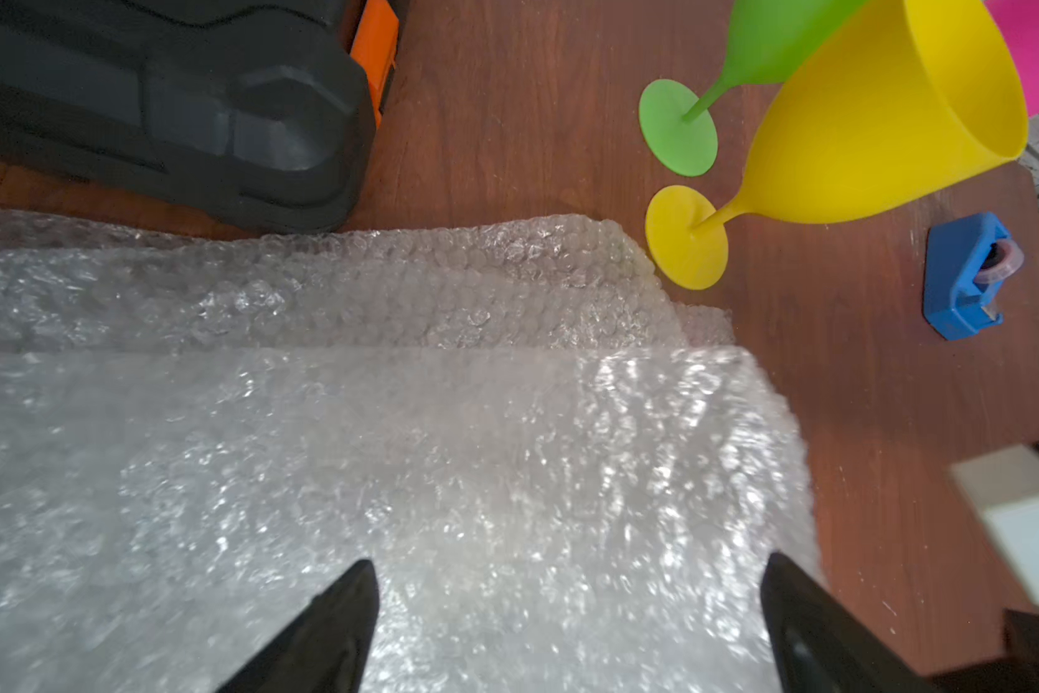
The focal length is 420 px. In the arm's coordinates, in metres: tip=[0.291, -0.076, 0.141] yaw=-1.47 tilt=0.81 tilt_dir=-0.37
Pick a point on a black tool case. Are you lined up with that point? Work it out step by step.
Black tool case: at (174, 78)
Where the gripper would land if it went straight down: (472, 499)
Gap right in the picture ~ -0.106 m
Gap up in the picture ~ 0.123 m
Picture right, in the arm's axes = (cos(yaw), sin(yaw)) = (cos(-1.47), sin(-1.47)) = (0.101, -0.995)
Picture up, in the arm's axes = (-sin(yaw), cos(yaw)) = (0.995, 0.101)
Move = gap right * picture right + gap up * picture up = -0.106 * (0.101, -0.995) + 0.123 * (0.995, 0.101) = (0.112, 0.118) m
Target = tip + move = (0.291, -0.076) + (0.112, 0.118) = (0.403, 0.042) m
Distance to move = sqrt(0.112**2 + 0.118**2) = 0.163 m
Lined up (within 0.02 m)? 0.163 >= 0.02, so no
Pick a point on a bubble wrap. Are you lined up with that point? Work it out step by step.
Bubble wrap: at (137, 447)
Where the gripper would land if it went straight down: (472, 499)
Gap right in the picture ~ -0.119 m
Gap up in the picture ~ 0.024 m
Picture right, in the arm's axes = (cos(yaw), sin(yaw)) = (cos(-1.47), sin(-1.47)) = (0.101, -0.995)
Picture up, in the arm's axes = (-sin(yaw), cos(yaw)) = (0.995, 0.101)
Move = gap right * picture right + gap up * picture up = -0.119 * (0.101, -0.995) + 0.024 * (0.995, 0.101) = (0.012, 0.121) m
Target = tip + move = (0.291, -0.076) + (0.012, 0.121) = (0.303, 0.045) m
Distance to move = sqrt(0.012**2 + 0.121**2) = 0.122 m
Lined up (within 0.02 m)? 0.122 >= 0.02, so no
